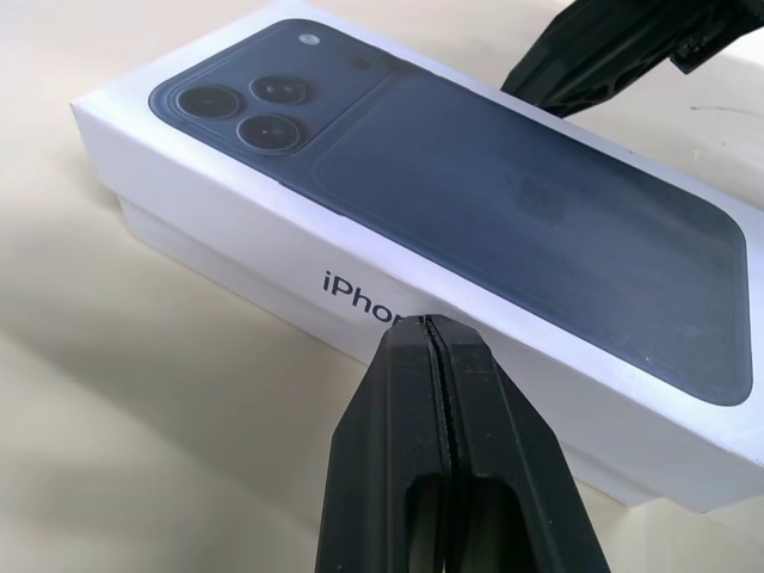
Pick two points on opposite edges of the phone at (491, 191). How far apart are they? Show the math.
Actual span: about 15.3 cm
Edges: (221, 52), (749, 324)
Apparent span = sqrt((749 - 221)^2 + (324 - 52)^2) = 594 px
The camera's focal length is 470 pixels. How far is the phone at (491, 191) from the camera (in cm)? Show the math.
Distance from the camera = focal length * actual span / apparent span = 470 * 15.3 / 594 = 12.1 cm
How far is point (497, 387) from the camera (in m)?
0.069
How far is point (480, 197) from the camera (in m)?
0.115
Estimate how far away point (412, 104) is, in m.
0.135
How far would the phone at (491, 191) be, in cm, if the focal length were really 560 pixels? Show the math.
Distance from the camera = focal length * actual span / apparent span = 560 * 15.3 / 594 = 14.4 cm
